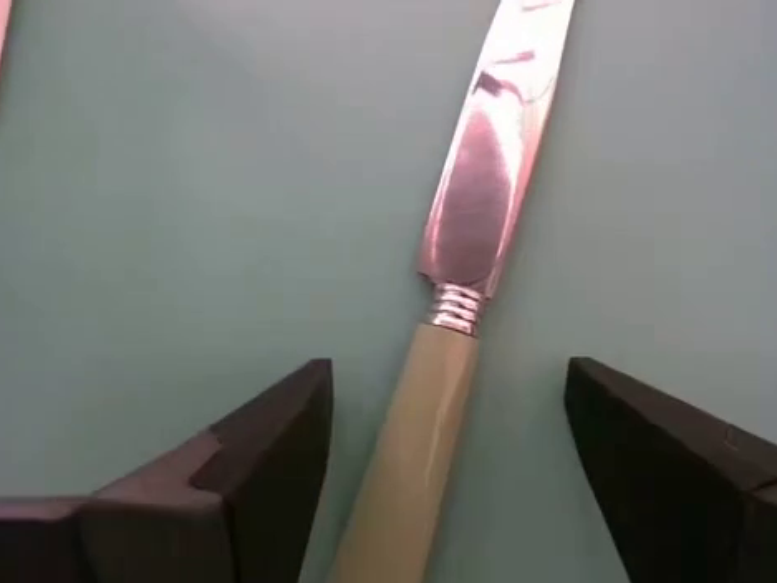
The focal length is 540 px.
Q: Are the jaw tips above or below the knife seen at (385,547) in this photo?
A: above
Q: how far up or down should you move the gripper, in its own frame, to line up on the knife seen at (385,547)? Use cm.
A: 2.2 centimeters down
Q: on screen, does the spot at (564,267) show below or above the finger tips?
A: above
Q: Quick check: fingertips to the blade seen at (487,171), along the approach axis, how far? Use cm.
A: 2.2 centimeters
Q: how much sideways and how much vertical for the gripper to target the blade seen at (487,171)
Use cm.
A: 0.6 centimeters right; 4.1 centimeters up
